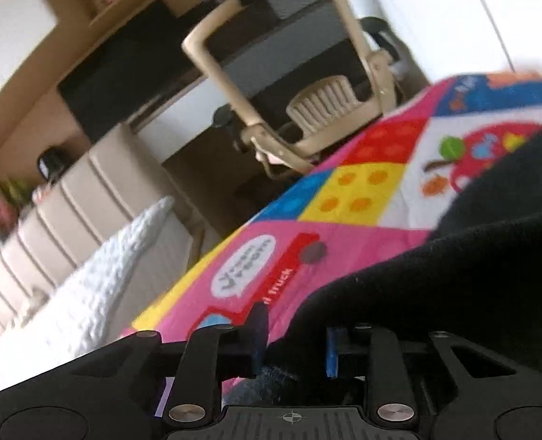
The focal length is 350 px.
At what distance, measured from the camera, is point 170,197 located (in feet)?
3.967

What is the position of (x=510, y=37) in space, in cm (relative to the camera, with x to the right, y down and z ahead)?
(42.5, -33.5, 46.7)

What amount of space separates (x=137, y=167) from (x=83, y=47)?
807 millimetres

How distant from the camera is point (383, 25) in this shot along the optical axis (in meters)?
0.910

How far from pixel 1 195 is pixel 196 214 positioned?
3.891ft

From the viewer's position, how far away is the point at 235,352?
0.093 metres

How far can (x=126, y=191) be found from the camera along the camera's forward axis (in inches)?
48.38

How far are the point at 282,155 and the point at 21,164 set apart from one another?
5.358ft

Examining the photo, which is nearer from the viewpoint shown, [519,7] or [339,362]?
[339,362]

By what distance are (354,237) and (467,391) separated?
254 mm

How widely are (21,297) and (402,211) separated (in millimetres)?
1752

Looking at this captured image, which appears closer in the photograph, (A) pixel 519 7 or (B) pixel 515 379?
(B) pixel 515 379

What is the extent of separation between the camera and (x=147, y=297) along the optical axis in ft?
2.595

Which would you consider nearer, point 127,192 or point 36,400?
point 36,400

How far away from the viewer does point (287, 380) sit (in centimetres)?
13.1

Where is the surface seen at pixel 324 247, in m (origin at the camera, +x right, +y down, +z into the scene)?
(0.048, 0.025, 0.321)

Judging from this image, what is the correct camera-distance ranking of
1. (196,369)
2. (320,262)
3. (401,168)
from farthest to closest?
(401,168) → (320,262) → (196,369)

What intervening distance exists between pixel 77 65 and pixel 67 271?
3.176 ft

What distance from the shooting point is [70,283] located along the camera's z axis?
1.162 m

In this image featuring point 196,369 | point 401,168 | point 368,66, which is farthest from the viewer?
point 368,66

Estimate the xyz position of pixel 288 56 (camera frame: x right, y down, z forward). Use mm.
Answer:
(44, -457, 920)

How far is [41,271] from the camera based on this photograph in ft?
4.366

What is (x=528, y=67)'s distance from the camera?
473 mm
